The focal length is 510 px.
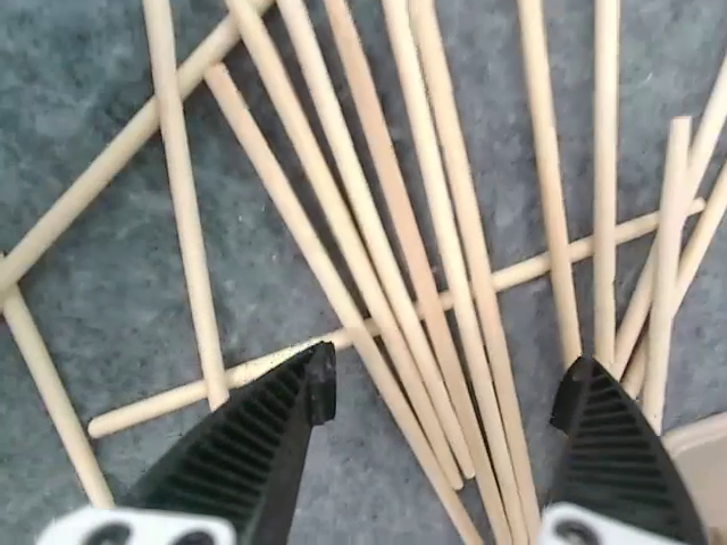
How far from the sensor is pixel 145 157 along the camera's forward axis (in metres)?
0.136

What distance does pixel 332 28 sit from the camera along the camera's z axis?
0.133m

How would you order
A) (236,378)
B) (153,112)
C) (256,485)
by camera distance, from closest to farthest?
(256,485)
(153,112)
(236,378)

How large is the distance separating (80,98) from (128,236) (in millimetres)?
37

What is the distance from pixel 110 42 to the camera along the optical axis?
5.02 inches

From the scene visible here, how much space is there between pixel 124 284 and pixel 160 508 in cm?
8.2

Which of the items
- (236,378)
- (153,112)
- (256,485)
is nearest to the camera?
(256,485)

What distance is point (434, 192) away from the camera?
14.0cm

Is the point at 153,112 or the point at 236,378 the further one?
the point at 236,378

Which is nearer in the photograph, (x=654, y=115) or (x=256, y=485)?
(x=256, y=485)

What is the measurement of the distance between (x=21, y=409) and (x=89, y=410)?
1.9cm

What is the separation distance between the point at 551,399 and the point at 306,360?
0.093 meters

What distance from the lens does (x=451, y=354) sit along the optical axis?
155 millimetres

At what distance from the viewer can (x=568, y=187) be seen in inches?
5.99

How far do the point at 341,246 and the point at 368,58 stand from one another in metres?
0.051

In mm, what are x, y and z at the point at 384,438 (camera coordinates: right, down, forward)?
(3, 54, 167)

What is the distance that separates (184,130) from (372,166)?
5.0 centimetres

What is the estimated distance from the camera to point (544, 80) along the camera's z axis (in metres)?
0.138

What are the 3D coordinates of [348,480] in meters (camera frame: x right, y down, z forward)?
(-0.009, 0.068, 0.169)

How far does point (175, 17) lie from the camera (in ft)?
0.420

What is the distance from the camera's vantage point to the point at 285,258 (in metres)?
0.147

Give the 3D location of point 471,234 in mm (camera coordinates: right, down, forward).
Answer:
(28, -11, 146)
